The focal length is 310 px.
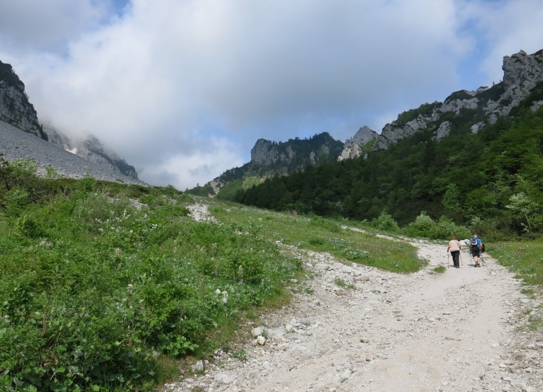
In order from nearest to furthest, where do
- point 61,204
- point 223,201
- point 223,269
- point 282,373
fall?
point 282,373, point 223,269, point 61,204, point 223,201

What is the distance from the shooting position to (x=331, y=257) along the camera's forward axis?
18031mm

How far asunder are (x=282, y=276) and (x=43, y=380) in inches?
352

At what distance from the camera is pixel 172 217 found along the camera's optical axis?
22.6 meters

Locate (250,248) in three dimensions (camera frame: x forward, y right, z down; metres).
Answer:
(14.46, -0.97, 2.49)

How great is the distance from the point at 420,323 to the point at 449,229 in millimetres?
39194

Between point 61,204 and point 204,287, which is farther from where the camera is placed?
point 61,204

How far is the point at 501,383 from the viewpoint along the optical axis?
5.29m

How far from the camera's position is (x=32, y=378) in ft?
12.9

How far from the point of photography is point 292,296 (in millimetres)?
10836

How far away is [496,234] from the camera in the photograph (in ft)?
120

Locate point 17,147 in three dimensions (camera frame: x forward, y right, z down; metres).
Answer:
(49.78, -41.09, -7.83)

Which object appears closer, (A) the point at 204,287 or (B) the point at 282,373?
(B) the point at 282,373

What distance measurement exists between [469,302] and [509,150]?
6207cm

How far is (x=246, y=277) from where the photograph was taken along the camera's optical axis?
10750 millimetres

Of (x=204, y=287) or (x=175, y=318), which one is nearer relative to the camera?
(x=175, y=318)

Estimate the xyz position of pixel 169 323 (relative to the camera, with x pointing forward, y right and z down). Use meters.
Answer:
(6.59, -2.18, 2.75)

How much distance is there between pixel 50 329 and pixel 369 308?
947 centimetres

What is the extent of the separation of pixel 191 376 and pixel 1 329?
3.28 m

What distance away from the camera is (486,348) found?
22.2 ft

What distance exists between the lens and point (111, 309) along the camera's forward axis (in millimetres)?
5566

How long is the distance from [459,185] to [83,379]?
7390 cm

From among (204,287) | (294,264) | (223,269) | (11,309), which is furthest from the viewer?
(294,264)
